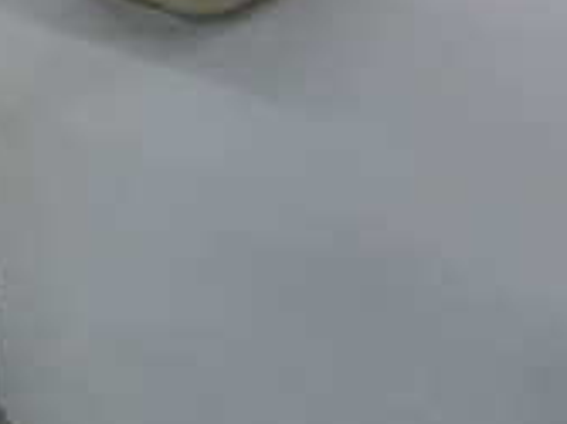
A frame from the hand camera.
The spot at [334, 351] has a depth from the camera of 0.162 m.
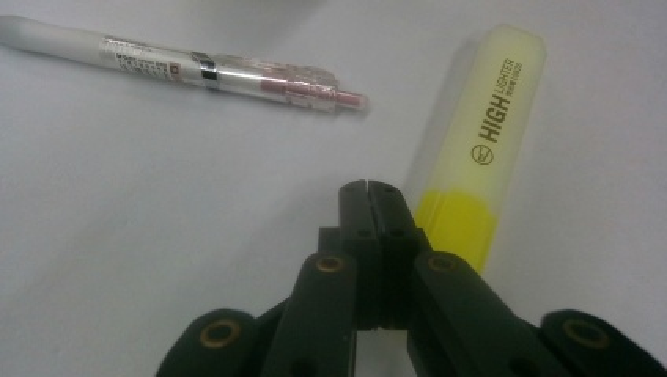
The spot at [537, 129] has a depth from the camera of 0.133 m.
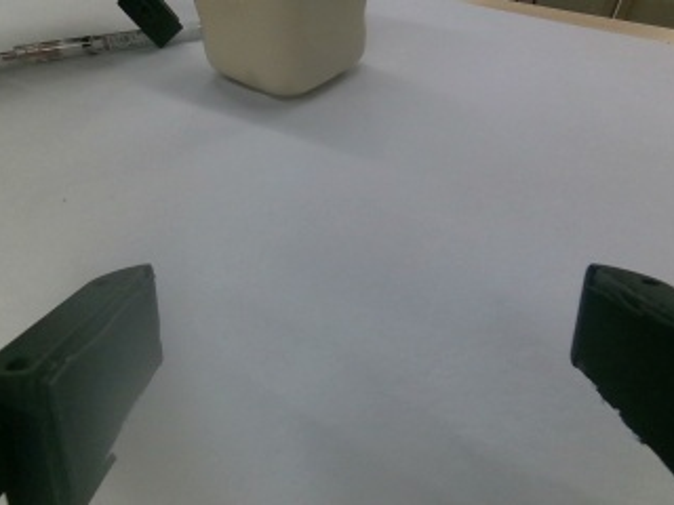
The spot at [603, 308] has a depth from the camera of 0.084 m.
